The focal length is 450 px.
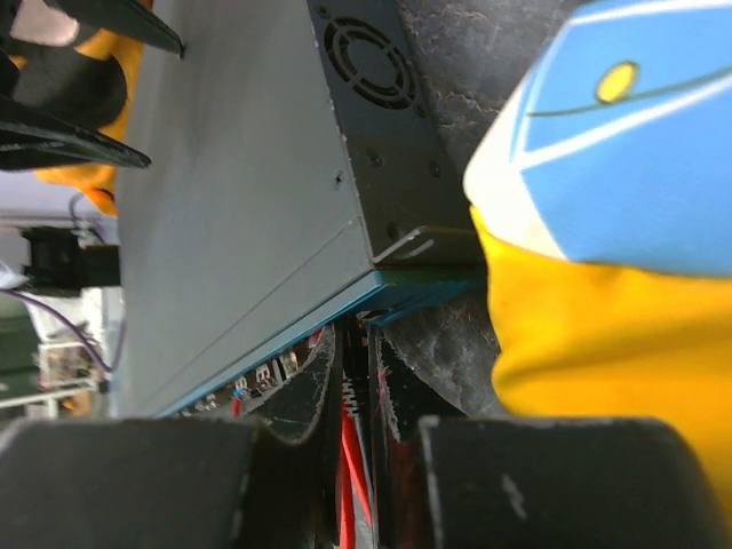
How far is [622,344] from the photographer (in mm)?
62

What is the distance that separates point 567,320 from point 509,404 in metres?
0.027

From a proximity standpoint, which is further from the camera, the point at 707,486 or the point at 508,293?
the point at 508,293

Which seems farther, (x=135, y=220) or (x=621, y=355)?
(x=135, y=220)

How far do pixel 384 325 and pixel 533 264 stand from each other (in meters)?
0.134

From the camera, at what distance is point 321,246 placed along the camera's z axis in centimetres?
13.8

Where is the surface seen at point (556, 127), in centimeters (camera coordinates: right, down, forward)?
(3.0, -2.3, 6.9)

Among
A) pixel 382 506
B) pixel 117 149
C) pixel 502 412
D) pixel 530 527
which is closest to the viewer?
pixel 530 527

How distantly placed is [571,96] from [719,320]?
3.8 cm

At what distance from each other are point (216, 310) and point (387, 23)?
0.149 m

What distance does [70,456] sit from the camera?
0.032 metres

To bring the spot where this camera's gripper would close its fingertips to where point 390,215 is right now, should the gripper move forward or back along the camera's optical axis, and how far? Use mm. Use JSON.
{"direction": "back", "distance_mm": 24}

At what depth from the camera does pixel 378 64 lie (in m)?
0.152

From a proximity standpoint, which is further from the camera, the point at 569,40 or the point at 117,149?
the point at 117,149

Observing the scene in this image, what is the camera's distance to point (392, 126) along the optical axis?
0.469 ft

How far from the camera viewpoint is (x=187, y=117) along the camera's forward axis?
0.870 ft

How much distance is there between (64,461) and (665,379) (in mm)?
69

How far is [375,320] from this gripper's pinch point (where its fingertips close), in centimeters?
2.4

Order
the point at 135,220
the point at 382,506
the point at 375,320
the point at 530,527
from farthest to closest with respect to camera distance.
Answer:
the point at 135,220, the point at 375,320, the point at 382,506, the point at 530,527

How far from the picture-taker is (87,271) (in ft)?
1.959

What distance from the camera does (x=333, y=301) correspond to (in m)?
0.134

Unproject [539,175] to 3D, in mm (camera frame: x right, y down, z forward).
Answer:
(27, -15, 69)

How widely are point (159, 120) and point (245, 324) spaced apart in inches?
8.47

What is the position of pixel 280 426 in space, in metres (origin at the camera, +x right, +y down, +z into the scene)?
(-0.013, 0.024, 0.072)

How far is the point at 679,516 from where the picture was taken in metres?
0.030

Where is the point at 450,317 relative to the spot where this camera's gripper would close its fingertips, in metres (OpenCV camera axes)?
(0.034, -0.005, 0.019)

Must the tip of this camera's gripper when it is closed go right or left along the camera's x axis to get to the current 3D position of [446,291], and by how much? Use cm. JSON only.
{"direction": "right", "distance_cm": 2.8}
